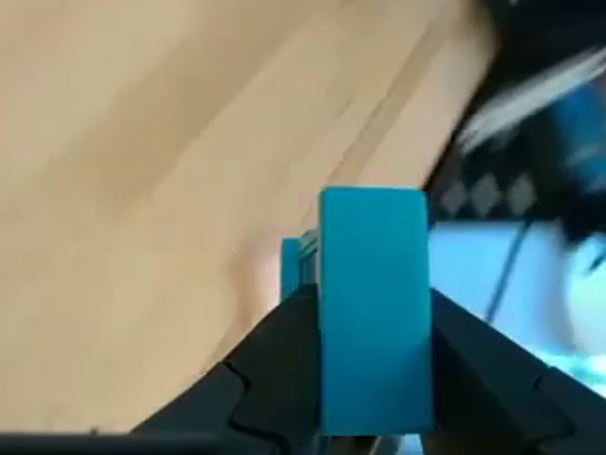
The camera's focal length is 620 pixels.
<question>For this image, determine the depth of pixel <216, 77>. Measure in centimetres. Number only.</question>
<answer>36</answer>
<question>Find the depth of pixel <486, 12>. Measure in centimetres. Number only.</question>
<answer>63</answer>
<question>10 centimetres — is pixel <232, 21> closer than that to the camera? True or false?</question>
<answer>false</answer>
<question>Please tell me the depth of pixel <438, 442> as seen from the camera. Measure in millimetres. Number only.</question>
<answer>85</answer>
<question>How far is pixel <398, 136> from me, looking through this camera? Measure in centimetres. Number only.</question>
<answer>51</answer>
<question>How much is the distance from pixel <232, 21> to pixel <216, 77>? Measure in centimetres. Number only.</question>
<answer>4</answer>
